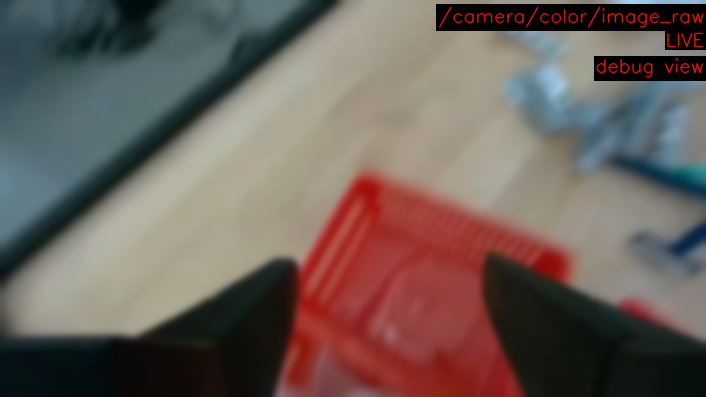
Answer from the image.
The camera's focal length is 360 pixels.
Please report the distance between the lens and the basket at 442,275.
Maybe 28.2 cm.
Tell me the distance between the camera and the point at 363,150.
Somewhere near 35.0 cm.
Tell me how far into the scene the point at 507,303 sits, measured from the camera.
Its depth is about 9.0 cm.
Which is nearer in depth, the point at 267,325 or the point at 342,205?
The point at 267,325 is the nearer one.
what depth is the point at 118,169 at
Close to 37.5 cm.
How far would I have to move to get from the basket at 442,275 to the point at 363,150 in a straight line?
~14.2 cm
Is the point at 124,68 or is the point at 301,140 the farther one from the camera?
That's the point at 124,68.
